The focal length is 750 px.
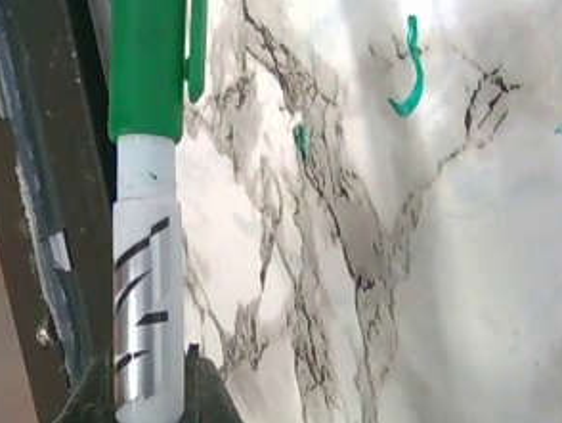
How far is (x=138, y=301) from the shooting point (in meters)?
0.103

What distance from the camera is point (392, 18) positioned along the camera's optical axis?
150mm

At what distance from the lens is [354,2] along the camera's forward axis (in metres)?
0.157

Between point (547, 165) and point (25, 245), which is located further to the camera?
point (25, 245)

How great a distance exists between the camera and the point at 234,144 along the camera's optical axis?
19.6cm

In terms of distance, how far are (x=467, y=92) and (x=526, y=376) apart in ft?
0.171

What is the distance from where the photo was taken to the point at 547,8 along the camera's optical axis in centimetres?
12.6

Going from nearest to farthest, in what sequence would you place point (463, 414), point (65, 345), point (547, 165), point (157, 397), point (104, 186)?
point (157, 397) → point (547, 165) → point (463, 414) → point (104, 186) → point (65, 345)

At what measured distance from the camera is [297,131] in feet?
0.580

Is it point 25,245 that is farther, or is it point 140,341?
point 25,245

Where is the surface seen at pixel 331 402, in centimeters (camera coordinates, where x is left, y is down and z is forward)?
(-1.2, 4.7, 18.4)

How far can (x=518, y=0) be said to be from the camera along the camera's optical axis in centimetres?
12.9

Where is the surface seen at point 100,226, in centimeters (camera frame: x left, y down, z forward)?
(6.7, 0.6, 27.2)

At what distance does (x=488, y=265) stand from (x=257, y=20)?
0.080m

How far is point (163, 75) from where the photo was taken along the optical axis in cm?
10.9

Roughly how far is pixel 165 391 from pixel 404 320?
7.3cm

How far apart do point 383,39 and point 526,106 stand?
34mm

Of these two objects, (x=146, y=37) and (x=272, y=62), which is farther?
(x=272, y=62)

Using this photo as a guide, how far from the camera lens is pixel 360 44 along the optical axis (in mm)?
157

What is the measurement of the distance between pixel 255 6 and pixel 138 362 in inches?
4.11

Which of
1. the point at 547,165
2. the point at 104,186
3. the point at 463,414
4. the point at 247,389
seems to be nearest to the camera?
the point at 547,165

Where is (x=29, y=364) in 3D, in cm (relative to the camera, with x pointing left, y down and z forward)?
(12.3, 7.4, 35.2)

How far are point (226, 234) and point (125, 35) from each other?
10.3 cm
